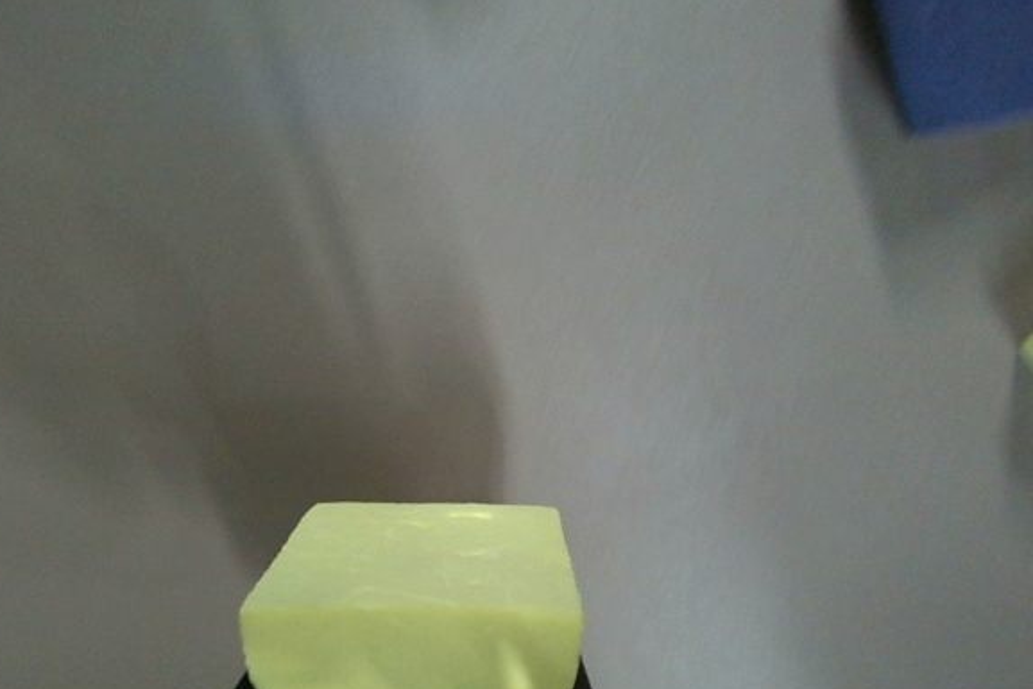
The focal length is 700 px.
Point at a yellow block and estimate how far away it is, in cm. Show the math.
Position in the image: (414, 630)
Edge pixels: (253, 679), (573, 679)
Span in the image = 573 - 253 = 320 px
Physical span ≈ 5.8 cm
Distance = focal length * physical span / span in the image = 700 * 5.8 / 320 = 12.7 cm
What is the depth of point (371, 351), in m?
0.20
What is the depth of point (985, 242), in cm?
19.2
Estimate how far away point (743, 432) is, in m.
0.21
